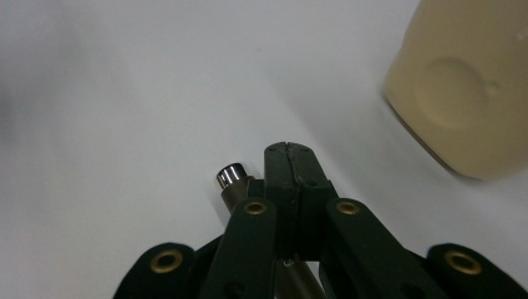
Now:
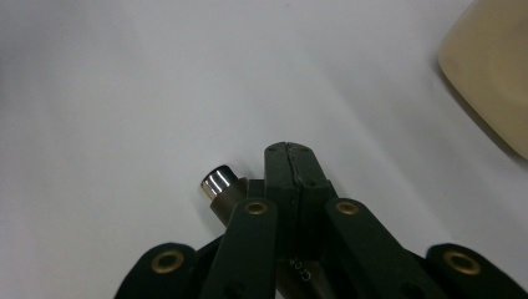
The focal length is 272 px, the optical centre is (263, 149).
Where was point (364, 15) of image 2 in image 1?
[324, 56]
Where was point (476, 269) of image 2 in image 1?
on the gripper
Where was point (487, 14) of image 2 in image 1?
[408, 57]
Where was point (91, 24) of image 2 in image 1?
[91, 71]
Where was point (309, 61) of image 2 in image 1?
[277, 96]
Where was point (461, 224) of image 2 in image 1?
[408, 232]
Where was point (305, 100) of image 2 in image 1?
[274, 129]
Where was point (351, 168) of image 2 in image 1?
hidden
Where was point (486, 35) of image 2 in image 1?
[411, 73]
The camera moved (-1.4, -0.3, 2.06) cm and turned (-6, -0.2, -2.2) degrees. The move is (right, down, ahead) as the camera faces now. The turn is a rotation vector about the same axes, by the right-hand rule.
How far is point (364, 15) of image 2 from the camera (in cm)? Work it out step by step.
Same point in image 1: (324, 56)
Lens distortion: small
Corrected for the turn = (324, 56) rotated by (6, 0.2, 2.2) degrees = (332, 25)
Shift in x = 332 − 364 = -32 px
Pixels from centre = 332 − 263 = 69 px
Depth = (focal length × move right − pixels from centre × move ahead) / shift = (272 × (-1.4) − 69 × 2.06) / (-32) = (-380.8 − 142.14) / (-32) = -522.94 / (-32) = 16.3 cm
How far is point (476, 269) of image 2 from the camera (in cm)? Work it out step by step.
Same point in image 1: it moves with the camera, so can't triangulate
Estimated depth ≈ 5.3 cm
